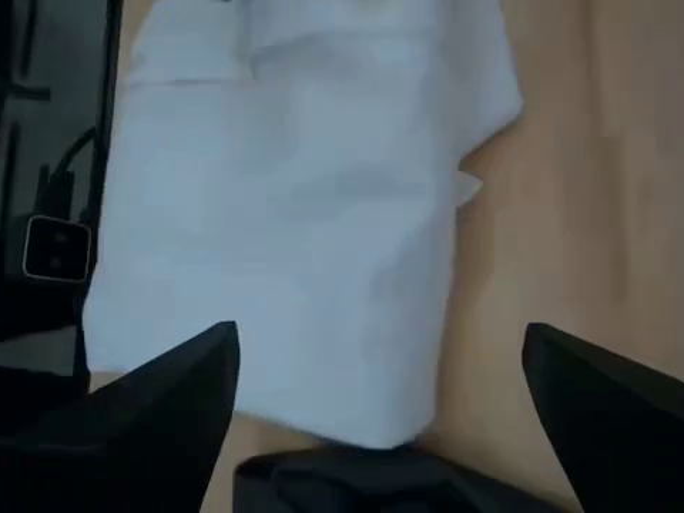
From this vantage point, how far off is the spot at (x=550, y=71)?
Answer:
About 218 mm.
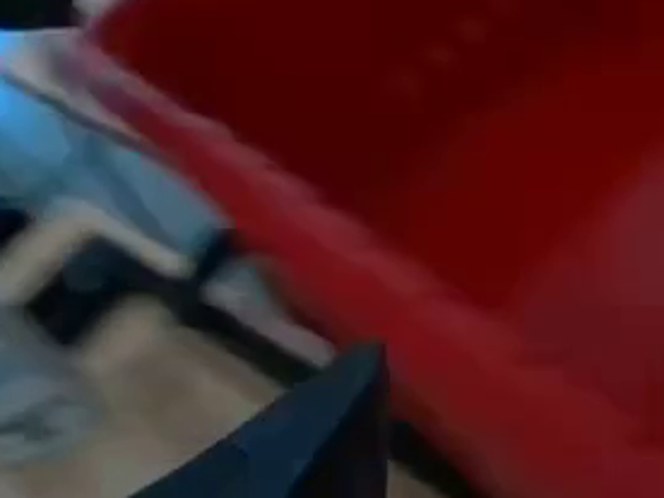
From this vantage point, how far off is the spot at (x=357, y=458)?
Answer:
About 92 mm.
